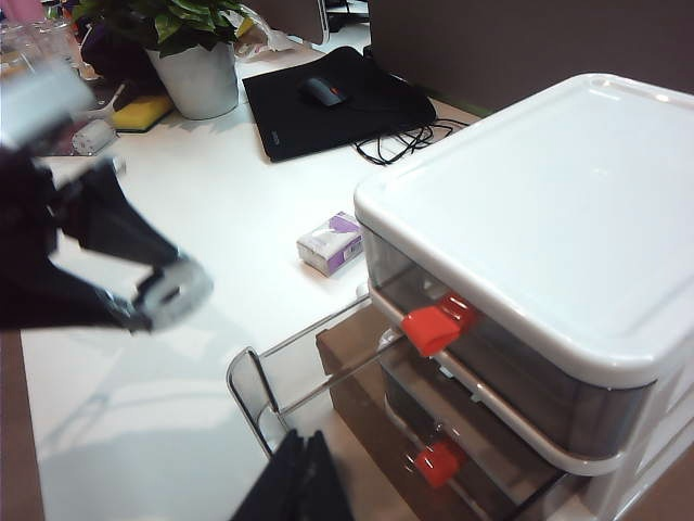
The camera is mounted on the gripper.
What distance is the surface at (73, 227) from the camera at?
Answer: 29.5 cm
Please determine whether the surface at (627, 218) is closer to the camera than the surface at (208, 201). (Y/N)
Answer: Y
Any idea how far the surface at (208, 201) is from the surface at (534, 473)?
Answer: 59.5 cm
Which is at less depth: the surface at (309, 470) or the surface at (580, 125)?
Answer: The surface at (309, 470)
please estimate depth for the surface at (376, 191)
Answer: 20.6 cm
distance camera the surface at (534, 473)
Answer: 21.1 cm
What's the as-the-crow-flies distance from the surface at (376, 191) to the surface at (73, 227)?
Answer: 19.8 cm
